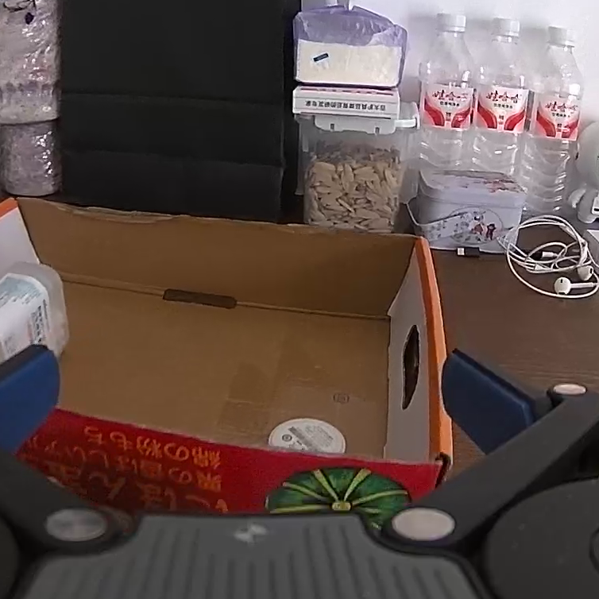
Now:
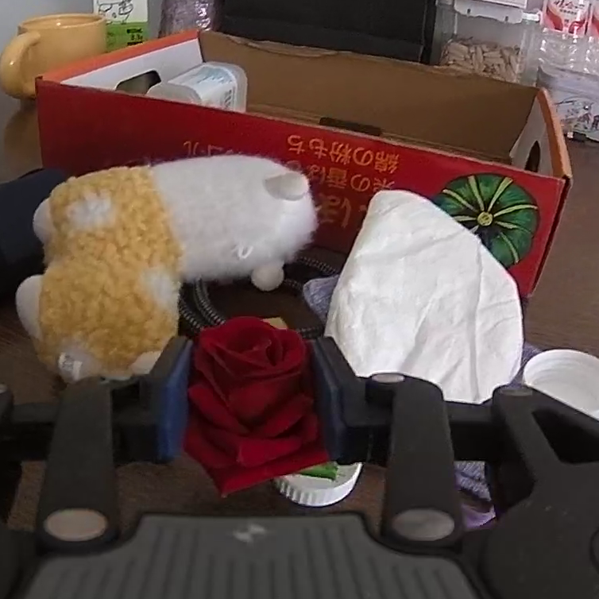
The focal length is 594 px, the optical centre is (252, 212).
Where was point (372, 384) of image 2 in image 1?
on the gripper
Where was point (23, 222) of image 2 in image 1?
out of view
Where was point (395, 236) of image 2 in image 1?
out of view
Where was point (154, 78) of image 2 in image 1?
out of view
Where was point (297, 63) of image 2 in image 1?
[129, 231]
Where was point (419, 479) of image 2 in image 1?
on the gripper
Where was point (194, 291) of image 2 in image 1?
out of view
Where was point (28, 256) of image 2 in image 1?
out of view
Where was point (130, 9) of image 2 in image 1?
out of view
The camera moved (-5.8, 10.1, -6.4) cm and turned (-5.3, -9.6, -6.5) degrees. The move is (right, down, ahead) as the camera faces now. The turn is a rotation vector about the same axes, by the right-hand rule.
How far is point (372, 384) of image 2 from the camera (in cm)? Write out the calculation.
Same point in image 1: it moves with the camera, so can't triangulate
Depth ≈ 9.9 cm
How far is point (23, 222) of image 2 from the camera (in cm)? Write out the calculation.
Same point in image 1: out of view, so can't triangulate
Depth ≈ 27.5 cm
